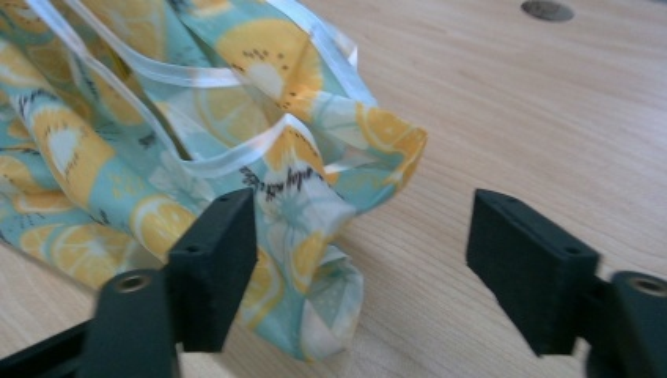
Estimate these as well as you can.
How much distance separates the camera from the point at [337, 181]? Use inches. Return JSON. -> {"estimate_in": 5.1}
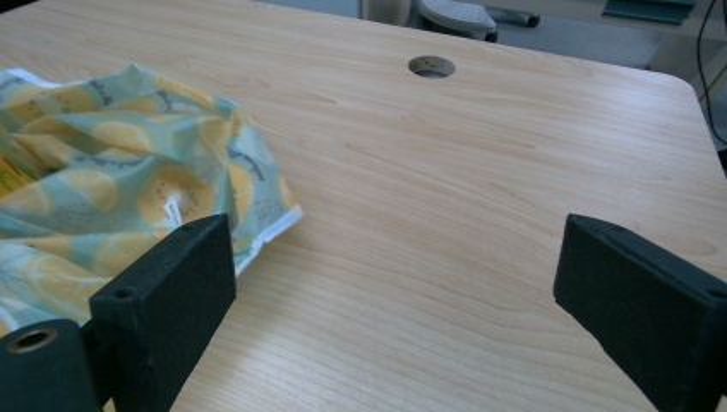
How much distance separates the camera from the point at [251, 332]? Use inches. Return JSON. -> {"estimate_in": 7.6}
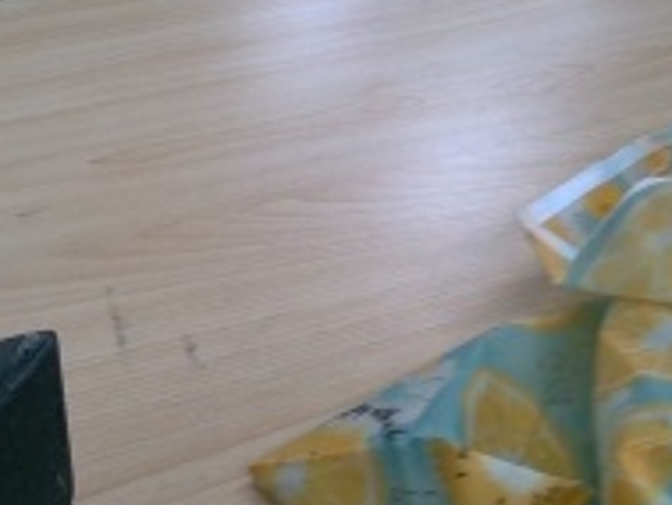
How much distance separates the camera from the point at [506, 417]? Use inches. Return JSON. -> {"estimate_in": 7.7}
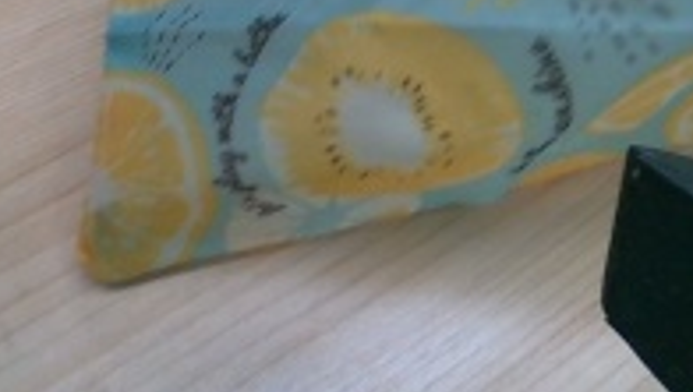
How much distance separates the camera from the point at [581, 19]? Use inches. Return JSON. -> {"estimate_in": 6.6}
